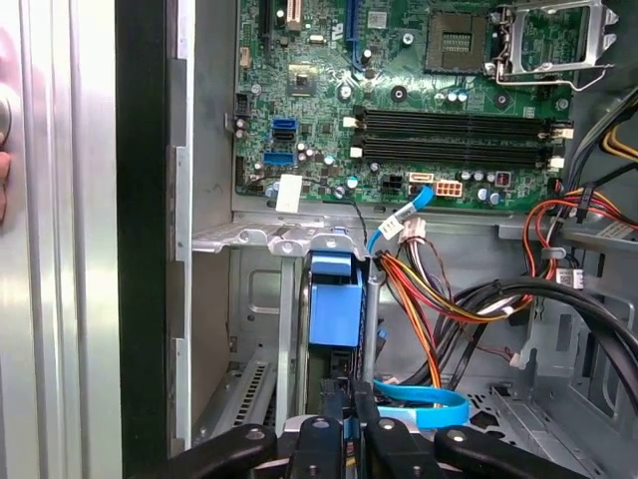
Question: Does the camera see point (155, 218) from a shorter distance than point (503, 244)?
Answer: yep

Question: Along the viewing direction, how far away is the disk at (336, 310) (millimetres)? Just the number.
Answer: 166

Question: distance camera point (258, 138)
In millimetres, please. Just the number.
Answer: 293

